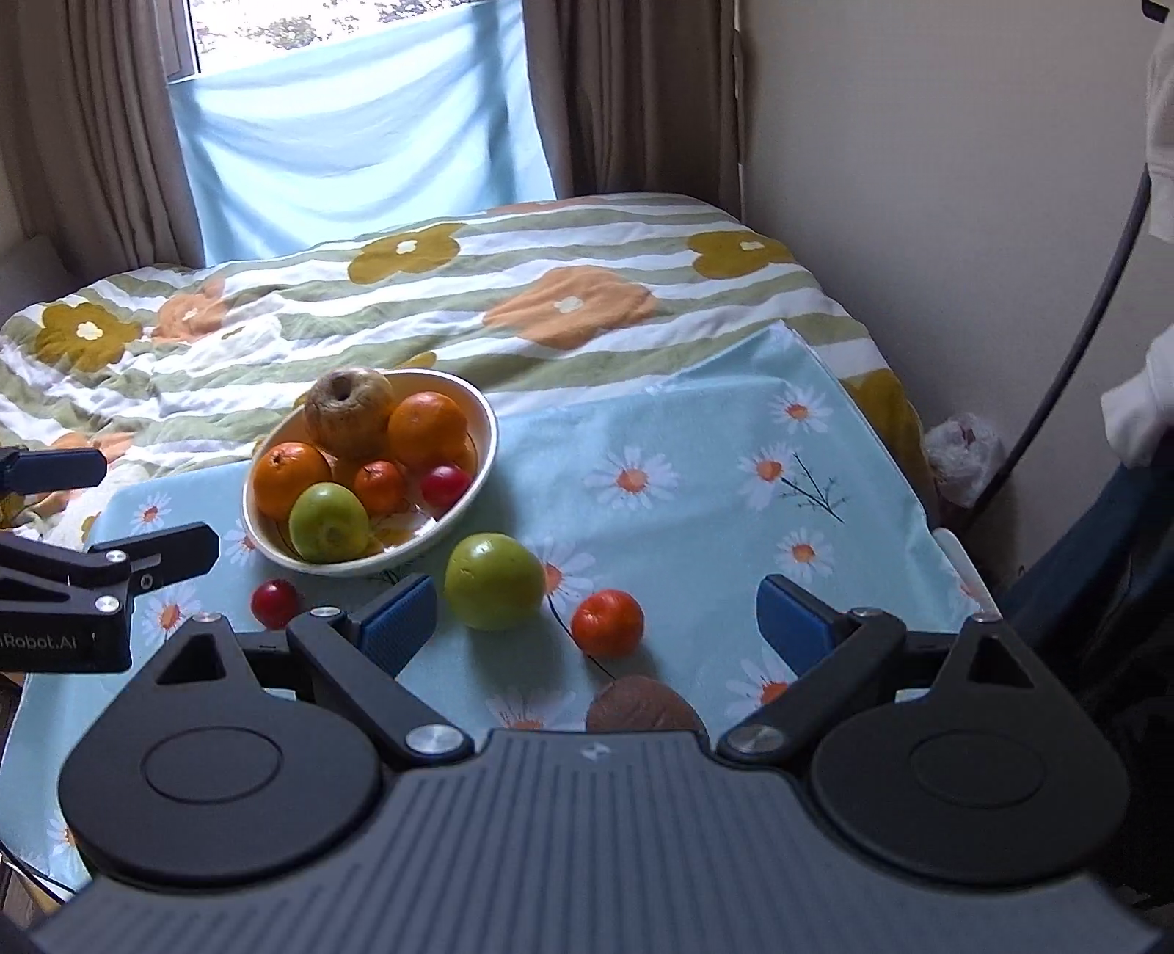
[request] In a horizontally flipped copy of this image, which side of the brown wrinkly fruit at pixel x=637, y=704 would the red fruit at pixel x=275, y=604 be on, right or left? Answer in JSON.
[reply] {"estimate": "right"}
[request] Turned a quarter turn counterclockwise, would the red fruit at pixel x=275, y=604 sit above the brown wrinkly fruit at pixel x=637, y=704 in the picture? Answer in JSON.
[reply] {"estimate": "no"}
